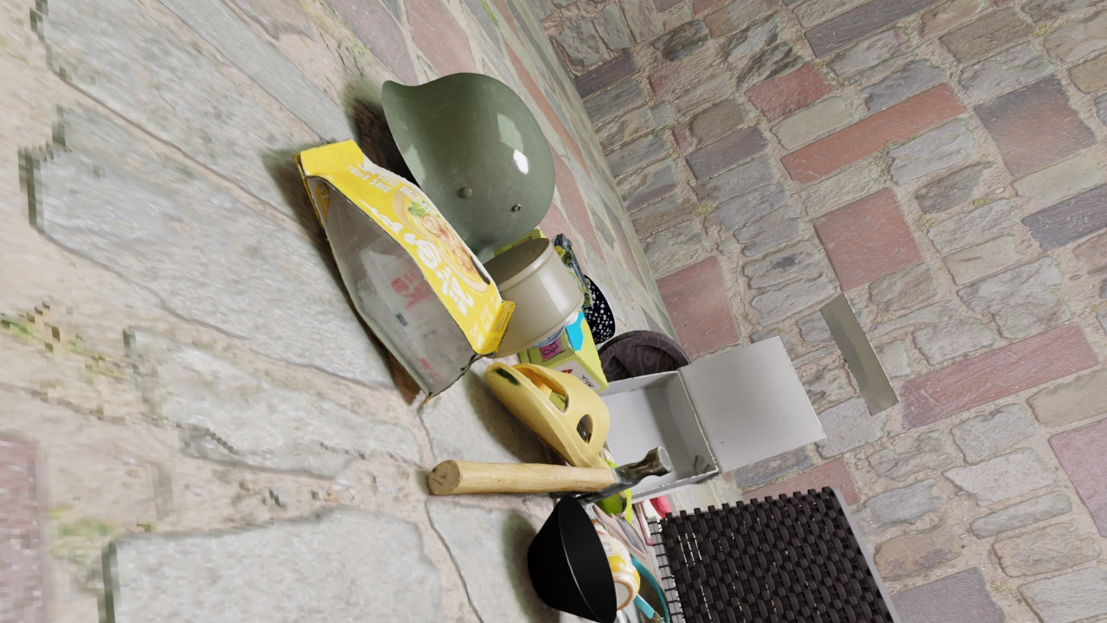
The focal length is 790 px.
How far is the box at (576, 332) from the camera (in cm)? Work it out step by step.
Edge pixels: (539, 227), (571, 374)
Physical span across the view ≈ 20.5 cm
Span in the image = √((571 - 539)² + (374 - 227)²) = 150 px
Distance from the camera = focal length × physical span / span in the image = 790 × 20.5 / 150 = 108.0 cm
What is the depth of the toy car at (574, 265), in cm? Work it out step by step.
Edge pixels: (557, 234), (591, 306)
Physical span across the view ≈ 10.4 cm
Span in the image = √((591 - 557)² + (306 - 234)²) = 80 px
Distance from the camera = focal length × physical span / span in the image = 790 × 10.4 / 80 = 102.7 cm
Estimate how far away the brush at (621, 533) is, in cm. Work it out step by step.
Edge pixels: (593, 505), (649, 558)
Physical span across the view ≈ 9.0 cm
Span in the image = √((649 - 593)² + (558 - 505)²) = 77 px
Distance from the camera = focal length × physical span / span in the image = 790 × 9.0 / 77 = 92.3 cm
